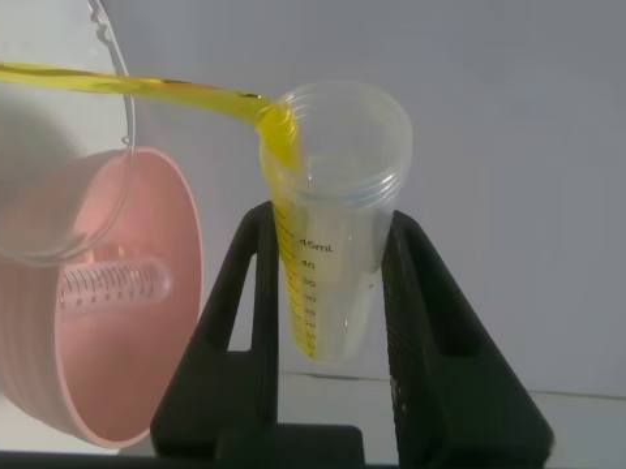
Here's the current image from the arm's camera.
Input: What depth does the camera see pixel (582,437) at? In centimeters, please.
Output: That's 39.5 cm.
Input: Depth estimate for pixel (514,300), please. In centimeters, please.
Output: The depth is 34.5 cm.
Input: Please estimate how far pixel (601,129) lies from pixel (131,155). In centimeters, please.
Output: About 29.4 cm, straight-line.
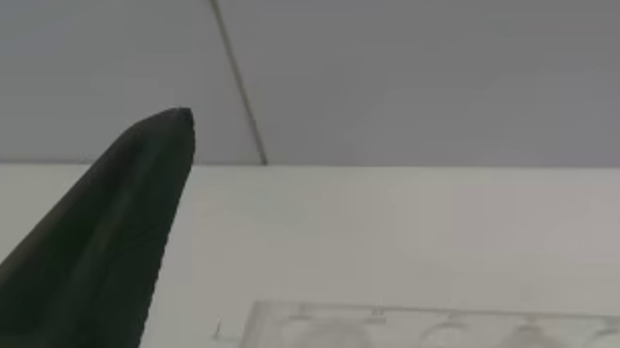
Input: What depth does the camera see pixel (141,62) at? In centimeters, please.
Output: That's 47.9 cm.
Input: Depth estimate for pixel (503,216), please. In centimeters, please.
Output: The depth is 43.9 cm.
Input: Please estimate how far pixel (96,324) lies from pixel (610,226). In centimeters, please.
Output: About 40.0 cm, straight-line.
